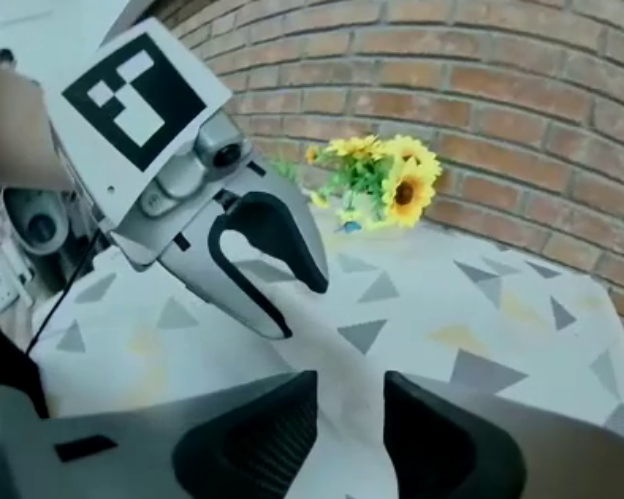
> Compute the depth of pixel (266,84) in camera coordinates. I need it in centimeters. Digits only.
53.8
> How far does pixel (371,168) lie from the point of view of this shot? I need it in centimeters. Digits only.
34.1
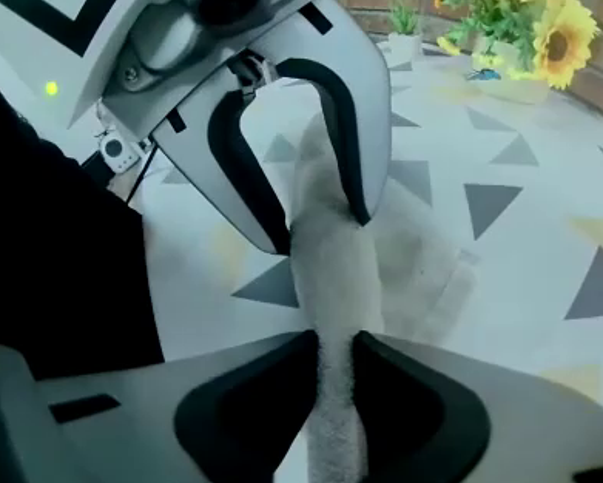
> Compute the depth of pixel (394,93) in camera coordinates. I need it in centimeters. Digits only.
27.4
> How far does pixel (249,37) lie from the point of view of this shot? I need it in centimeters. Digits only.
7.1
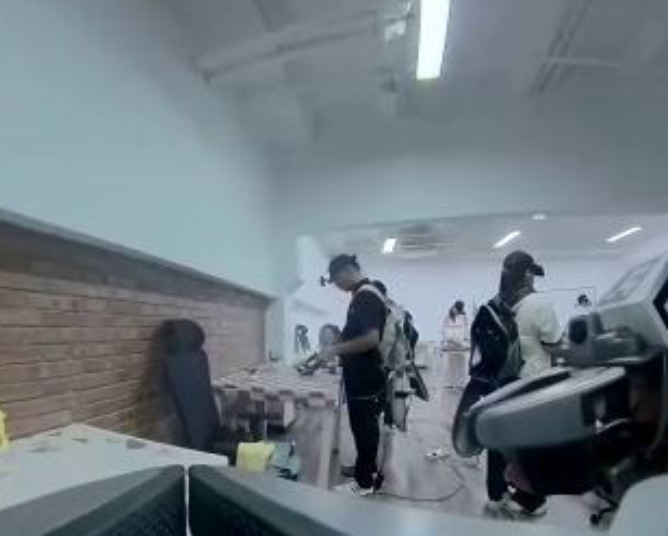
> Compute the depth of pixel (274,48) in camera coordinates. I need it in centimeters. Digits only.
190.3
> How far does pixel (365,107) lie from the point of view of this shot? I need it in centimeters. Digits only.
350.9
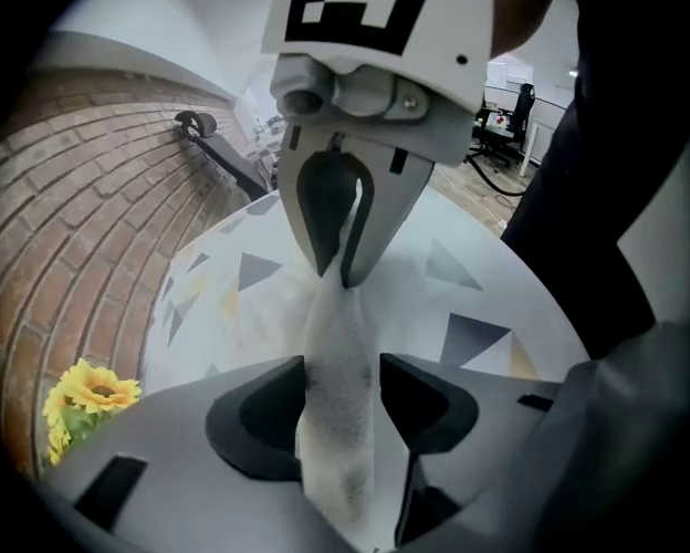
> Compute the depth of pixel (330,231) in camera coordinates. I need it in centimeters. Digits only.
13.1
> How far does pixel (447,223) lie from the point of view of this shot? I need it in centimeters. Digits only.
18.6
